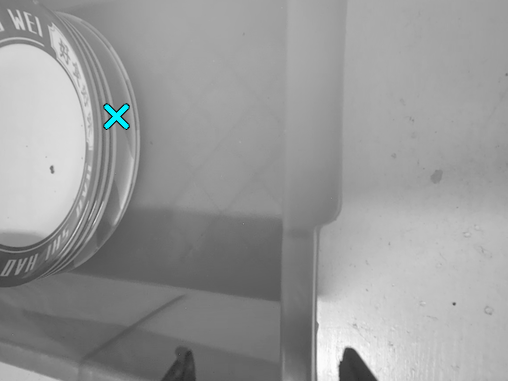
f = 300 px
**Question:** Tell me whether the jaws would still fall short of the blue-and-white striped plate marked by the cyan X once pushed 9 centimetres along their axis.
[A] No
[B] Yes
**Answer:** [B]

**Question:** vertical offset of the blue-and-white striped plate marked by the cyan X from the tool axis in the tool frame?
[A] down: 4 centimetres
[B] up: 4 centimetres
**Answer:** [B]

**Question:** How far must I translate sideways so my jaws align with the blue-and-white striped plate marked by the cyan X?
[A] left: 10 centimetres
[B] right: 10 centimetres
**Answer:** [A]

